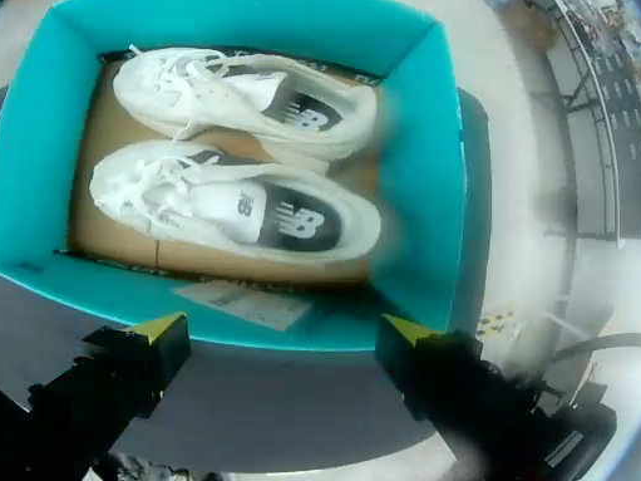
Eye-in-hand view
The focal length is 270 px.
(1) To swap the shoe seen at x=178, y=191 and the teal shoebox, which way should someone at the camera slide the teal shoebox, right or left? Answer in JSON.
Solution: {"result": "left"}
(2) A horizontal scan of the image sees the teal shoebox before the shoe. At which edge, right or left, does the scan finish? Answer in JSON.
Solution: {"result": "left"}
